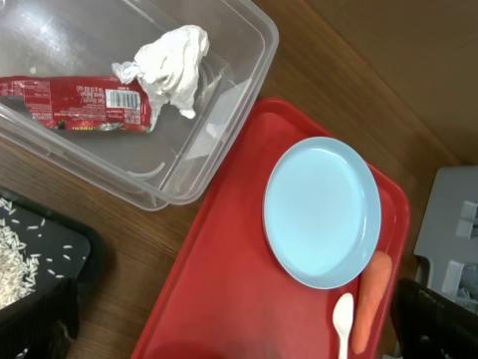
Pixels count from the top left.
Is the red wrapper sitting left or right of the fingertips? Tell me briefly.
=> To reach the red wrapper, the hand has to go left.
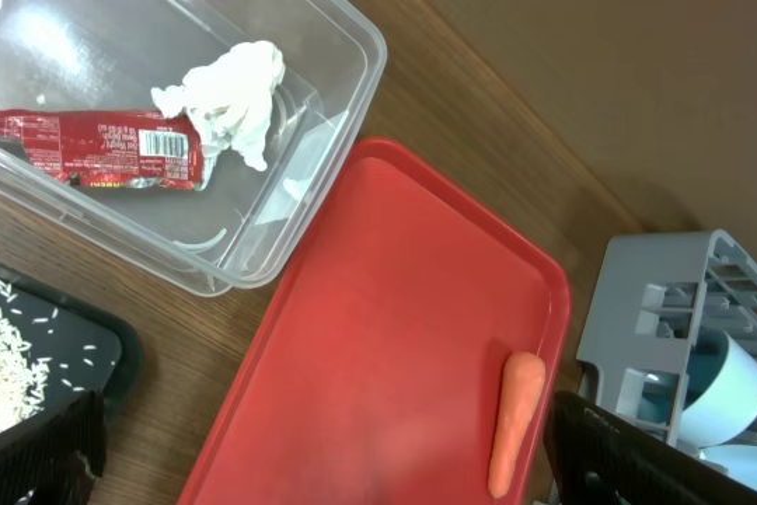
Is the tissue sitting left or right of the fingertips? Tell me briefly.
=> To reach the tissue, the hand has to go left.
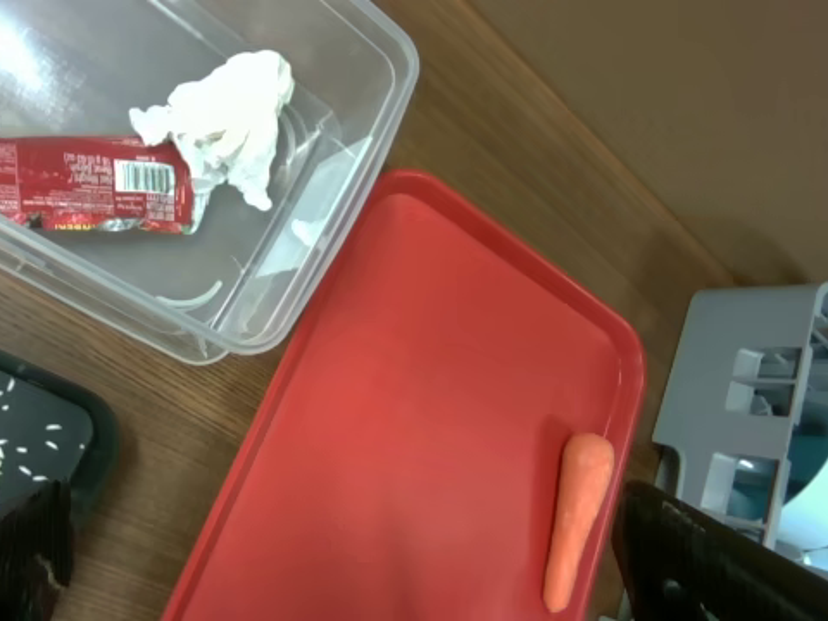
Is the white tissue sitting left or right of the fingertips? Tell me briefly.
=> To reach the white tissue, the hand has to go left.
